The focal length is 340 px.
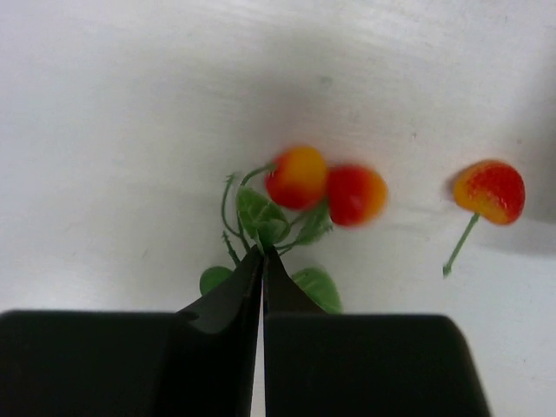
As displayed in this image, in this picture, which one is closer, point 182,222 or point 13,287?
point 182,222

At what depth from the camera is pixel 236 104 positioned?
0.138 m

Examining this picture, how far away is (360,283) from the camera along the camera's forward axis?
18.1cm

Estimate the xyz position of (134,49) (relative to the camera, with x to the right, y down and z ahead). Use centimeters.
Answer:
(-5.5, -6.3, 13.0)

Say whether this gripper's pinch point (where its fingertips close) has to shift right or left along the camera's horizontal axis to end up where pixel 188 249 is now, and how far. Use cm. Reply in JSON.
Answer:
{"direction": "left", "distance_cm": 4.1}

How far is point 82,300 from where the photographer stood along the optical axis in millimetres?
206

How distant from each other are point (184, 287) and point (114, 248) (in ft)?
0.143

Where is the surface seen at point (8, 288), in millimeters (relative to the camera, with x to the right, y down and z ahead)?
(-165, 46, 206)

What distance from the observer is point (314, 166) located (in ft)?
0.465

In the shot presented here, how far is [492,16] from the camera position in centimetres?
11.5

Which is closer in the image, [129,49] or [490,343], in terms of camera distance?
[129,49]

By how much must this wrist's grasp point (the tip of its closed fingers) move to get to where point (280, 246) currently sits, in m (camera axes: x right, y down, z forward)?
(0.007, 0.000, 0.019)

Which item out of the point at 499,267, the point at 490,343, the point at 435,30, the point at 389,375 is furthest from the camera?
the point at 490,343

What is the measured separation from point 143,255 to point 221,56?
11.2 cm

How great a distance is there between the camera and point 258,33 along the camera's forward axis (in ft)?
0.405

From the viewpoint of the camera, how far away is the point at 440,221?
0.518ft

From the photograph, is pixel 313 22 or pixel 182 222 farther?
pixel 182 222

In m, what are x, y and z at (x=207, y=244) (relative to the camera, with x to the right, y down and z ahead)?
(-0.037, 0.016, 0.176)

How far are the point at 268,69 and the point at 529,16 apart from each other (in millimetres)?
91

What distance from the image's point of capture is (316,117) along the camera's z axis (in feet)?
0.452

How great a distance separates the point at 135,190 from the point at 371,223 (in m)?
0.113

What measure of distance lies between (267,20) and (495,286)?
6.59 inches

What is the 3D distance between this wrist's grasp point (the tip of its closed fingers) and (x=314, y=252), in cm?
3.4

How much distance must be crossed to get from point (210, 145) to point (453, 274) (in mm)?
136

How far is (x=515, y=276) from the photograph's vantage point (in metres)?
0.171

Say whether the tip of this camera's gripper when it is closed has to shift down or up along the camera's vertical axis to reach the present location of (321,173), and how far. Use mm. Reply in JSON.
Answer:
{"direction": "up", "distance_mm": 34}

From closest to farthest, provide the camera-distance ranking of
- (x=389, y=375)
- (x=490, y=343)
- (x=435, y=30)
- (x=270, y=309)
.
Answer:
1. (x=389, y=375)
2. (x=270, y=309)
3. (x=435, y=30)
4. (x=490, y=343)
